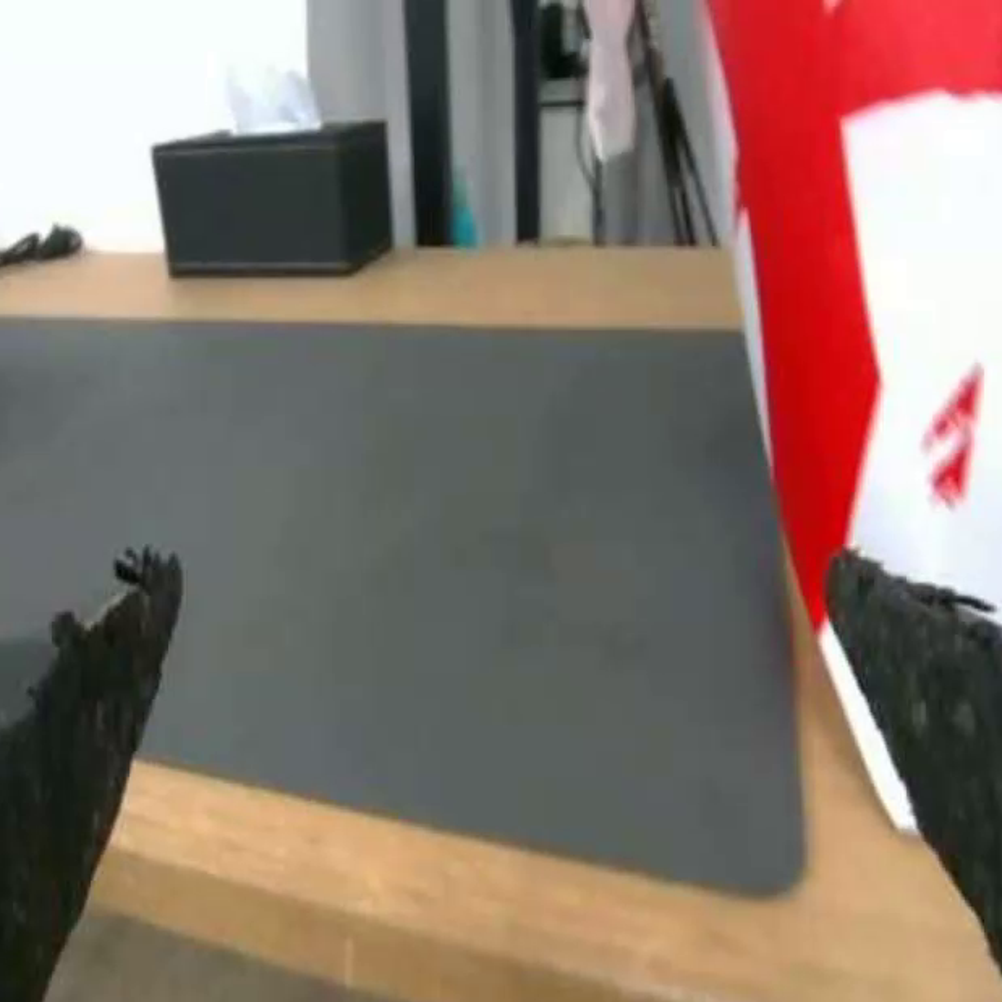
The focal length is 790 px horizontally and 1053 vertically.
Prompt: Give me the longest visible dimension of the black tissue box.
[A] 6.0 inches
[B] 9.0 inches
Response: [B]

